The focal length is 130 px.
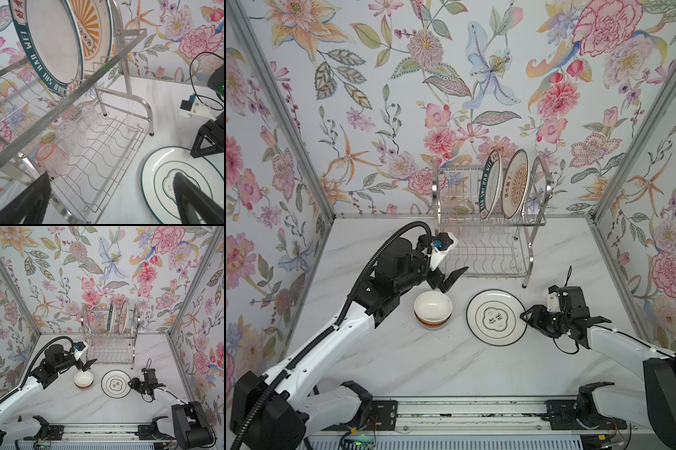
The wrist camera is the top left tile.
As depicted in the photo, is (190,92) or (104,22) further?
(190,92)

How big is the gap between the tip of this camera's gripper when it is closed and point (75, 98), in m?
0.10

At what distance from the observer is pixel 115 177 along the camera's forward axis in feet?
1.29

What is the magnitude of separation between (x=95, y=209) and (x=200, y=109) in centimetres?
37.9

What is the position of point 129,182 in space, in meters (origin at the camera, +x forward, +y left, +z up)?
(0.374, -0.051, -0.193)

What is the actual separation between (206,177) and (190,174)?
0.04 meters

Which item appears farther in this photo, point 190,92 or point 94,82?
point 190,92

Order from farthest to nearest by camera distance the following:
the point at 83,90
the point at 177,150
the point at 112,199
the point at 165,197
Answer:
the point at 177,150, the point at 112,199, the point at 165,197, the point at 83,90

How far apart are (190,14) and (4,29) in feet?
2.24

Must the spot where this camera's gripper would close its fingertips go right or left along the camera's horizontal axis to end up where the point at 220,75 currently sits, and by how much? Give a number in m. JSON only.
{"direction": "right", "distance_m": 0.228}

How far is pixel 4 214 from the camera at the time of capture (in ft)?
0.20

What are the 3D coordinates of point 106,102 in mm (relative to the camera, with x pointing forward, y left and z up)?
(663, 29, 47)

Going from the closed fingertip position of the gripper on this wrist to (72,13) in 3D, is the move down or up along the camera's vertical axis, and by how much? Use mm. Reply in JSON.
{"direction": "up", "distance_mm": 165}

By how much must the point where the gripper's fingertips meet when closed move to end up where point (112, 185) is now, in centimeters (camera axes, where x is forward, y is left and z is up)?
(28.4, -0.3, -15.5)

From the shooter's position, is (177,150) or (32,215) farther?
(177,150)

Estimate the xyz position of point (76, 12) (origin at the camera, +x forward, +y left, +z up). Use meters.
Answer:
(0.256, 0.073, 0.192)

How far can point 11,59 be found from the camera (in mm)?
414

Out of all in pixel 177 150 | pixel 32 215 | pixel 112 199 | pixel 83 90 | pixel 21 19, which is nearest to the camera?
pixel 32 215

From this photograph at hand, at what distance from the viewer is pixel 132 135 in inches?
19.02

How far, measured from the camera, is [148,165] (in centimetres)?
38.1

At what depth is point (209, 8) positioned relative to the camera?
0.47 meters

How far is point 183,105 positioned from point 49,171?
0.42 metres

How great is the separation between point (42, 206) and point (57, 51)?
0.782 ft

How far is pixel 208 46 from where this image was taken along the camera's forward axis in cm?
53.9

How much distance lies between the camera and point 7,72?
0.28 meters

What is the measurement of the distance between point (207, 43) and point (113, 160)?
59.9 cm

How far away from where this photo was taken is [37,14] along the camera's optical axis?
221 mm
